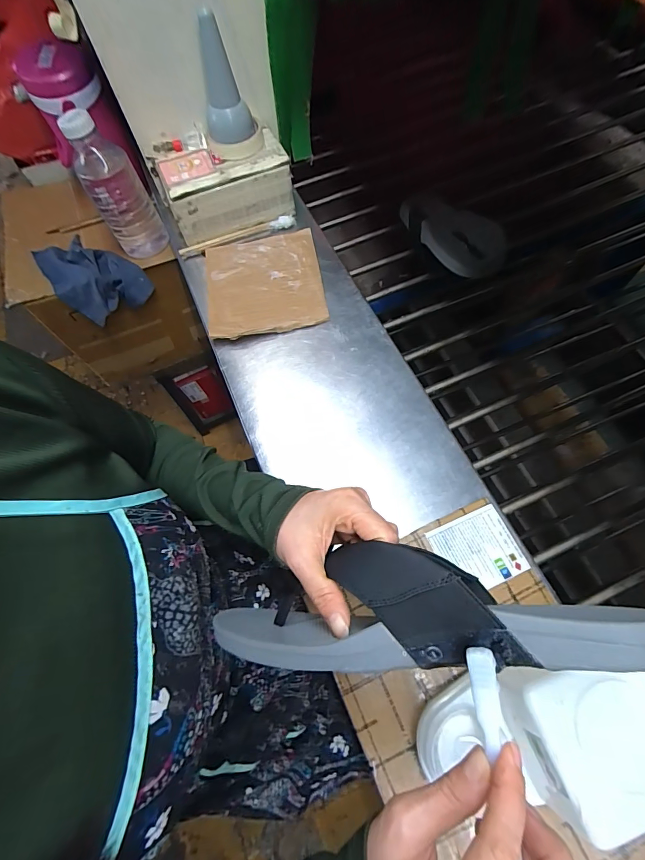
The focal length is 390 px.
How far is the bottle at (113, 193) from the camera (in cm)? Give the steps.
Opposite edges: (72, 108), (153, 257)
Real size ≈ 29.3 cm
Size in pixels = √((153 - 72)² + (257 - 108)²) = 170 px
Distance from the camera = focal length · real size / size in pixels = 390 · 29.3 / 170 = 67.2 cm
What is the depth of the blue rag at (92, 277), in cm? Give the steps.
Opposite edges: (42, 249), (138, 306)
Real size ≈ 21.6 cm
Size in pixels = √((138 - 42)² + (306 - 249)²) = 112 px
Distance from the camera = focal length · real size / size in pixels = 390 · 21.6 / 112 = 75.2 cm
